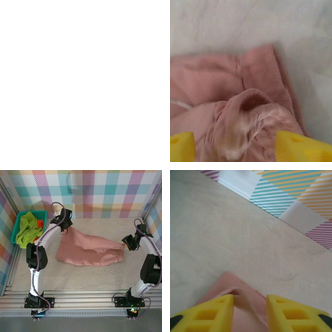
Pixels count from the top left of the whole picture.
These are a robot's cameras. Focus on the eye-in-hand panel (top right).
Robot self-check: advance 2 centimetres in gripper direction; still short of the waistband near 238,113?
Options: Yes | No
Yes
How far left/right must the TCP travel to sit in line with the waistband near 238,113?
right: 0.4 centimetres
